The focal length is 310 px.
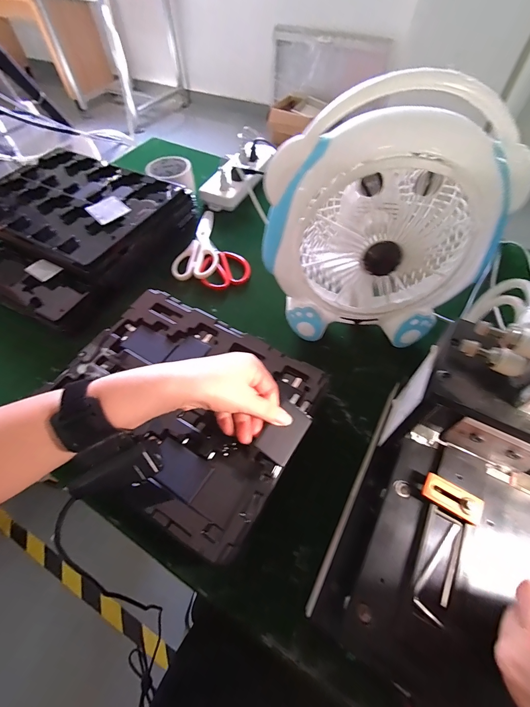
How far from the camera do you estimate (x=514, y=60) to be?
187.2cm

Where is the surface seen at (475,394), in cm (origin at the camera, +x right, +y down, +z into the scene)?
(13.0, 2.5, 19.3)

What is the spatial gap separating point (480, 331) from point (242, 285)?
38.6 centimetres

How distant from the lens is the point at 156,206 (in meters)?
0.513

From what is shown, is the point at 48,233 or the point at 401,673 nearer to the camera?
the point at 401,673

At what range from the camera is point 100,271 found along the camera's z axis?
463 mm

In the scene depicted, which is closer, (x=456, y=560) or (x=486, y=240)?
(x=456, y=560)

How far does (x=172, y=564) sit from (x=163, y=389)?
19.3 cm

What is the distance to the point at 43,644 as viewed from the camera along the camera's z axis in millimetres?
746

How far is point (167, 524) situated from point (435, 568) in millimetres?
219

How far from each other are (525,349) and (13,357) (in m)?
0.568

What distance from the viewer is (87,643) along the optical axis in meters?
0.811

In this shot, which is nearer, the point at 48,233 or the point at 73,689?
the point at 48,233

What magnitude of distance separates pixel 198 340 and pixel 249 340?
6.8cm

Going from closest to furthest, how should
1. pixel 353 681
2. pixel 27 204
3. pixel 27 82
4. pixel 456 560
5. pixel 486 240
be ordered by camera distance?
1. pixel 456 560
2. pixel 353 681
3. pixel 486 240
4. pixel 27 204
5. pixel 27 82

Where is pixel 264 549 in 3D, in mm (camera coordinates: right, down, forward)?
(0, 201, 320)

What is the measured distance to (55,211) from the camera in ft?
1.738

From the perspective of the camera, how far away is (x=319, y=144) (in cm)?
28.7

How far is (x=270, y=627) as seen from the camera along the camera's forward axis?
282 millimetres

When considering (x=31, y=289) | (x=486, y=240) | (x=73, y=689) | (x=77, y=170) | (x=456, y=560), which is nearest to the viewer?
(x=456, y=560)

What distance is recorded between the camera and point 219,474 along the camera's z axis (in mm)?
317

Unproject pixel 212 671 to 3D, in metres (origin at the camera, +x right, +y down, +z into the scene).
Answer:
(-0.071, 0.431, 0.423)

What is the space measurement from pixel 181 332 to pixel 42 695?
3.201 ft
